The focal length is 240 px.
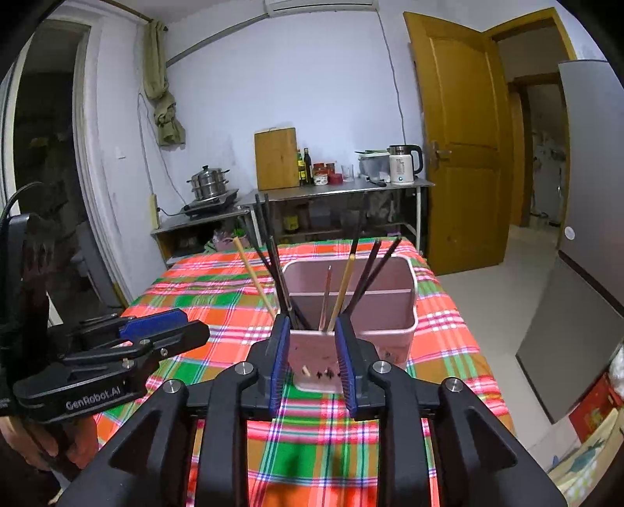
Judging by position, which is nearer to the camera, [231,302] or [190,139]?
[231,302]

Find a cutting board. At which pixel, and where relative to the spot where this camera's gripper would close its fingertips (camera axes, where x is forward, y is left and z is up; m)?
(276,160), offset (1.452, 0.237, 0.750)

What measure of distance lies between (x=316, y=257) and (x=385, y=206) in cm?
117.1

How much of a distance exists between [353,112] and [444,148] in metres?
0.69

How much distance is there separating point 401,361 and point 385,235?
134.4cm

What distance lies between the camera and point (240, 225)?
4.671ft

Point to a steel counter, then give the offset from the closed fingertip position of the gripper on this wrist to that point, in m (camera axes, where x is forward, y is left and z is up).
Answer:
(332, 191), offset (1.170, -0.123, 0.427)

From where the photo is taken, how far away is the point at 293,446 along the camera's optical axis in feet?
0.68

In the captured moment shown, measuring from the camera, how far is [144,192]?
1.26m

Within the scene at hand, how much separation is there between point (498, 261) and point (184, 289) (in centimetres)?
218.4

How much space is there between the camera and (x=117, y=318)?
5.83 inches

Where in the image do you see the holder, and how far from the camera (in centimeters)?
[386,312], 25.0 centimeters

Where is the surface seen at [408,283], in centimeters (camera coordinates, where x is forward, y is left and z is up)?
(24.8, -10.9, -2.4)

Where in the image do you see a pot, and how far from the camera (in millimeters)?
(209, 183), 1398 millimeters

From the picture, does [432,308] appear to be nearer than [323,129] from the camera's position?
Yes

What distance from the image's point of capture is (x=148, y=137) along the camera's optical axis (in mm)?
1234

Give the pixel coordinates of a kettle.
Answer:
(404, 168)

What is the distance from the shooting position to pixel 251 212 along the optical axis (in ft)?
4.44

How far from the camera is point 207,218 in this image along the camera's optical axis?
132.1 centimetres

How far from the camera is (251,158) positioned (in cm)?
162.3

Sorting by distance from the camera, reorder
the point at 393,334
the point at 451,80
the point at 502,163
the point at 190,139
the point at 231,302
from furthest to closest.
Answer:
the point at 190,139 → the point at 502,163 → the point at 451,80 → the point at 231,302 → the point at 393,334

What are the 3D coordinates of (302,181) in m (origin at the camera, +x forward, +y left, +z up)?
(1.642, 0.049, 0.569)
